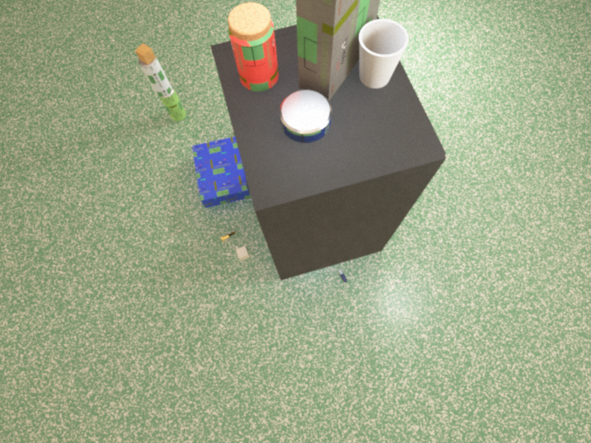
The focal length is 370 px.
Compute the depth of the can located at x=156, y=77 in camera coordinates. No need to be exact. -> ~1094 mm.
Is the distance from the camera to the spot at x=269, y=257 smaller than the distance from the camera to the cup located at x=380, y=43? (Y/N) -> N.
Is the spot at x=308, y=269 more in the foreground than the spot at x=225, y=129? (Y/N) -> Y.
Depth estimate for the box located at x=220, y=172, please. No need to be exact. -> ~1159 mm.
